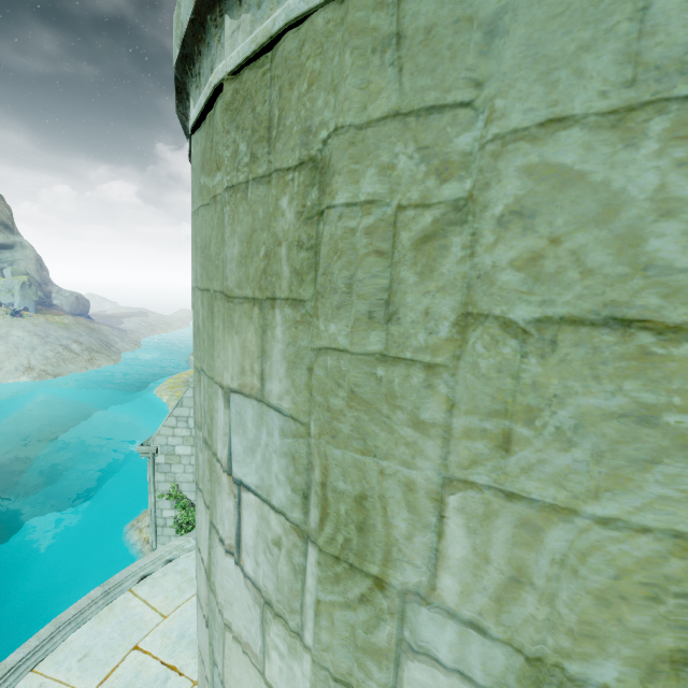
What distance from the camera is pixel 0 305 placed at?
4225 cm

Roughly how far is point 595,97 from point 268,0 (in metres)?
1.03

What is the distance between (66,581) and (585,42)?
20.6 m

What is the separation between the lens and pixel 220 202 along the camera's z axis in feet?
4.53

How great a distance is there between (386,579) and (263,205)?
1.22 m

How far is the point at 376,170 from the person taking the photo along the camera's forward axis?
0.86m

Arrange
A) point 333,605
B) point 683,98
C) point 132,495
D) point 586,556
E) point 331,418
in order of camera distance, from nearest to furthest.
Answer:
point 683,98 < point 586,556 < point 331,418 < point 333,605 < point 132,495

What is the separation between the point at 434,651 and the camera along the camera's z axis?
3.01 feet

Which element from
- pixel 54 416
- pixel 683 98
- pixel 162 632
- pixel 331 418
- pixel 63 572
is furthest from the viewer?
pixel 54 416

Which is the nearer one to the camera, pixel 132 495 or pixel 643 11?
pixel 643 11

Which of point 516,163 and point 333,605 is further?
point 333,605

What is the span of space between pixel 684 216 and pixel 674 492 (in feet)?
1.66

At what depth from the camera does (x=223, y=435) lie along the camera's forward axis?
149 cm

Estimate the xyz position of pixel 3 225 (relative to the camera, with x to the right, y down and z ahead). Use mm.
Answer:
(-50380, -17589, 50938)

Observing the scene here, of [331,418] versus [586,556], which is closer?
[586,556]

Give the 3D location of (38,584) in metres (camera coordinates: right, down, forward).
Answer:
(-12.54, 9.85, 14.10)

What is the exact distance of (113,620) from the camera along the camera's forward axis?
680 centimetres

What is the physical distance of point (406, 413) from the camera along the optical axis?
2.91ft

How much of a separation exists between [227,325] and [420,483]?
3.12ft

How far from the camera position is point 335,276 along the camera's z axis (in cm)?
95

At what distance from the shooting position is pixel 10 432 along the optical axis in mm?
31953

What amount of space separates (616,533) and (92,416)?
129 ft

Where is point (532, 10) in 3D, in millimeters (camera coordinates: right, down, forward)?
(361, -639, 659)
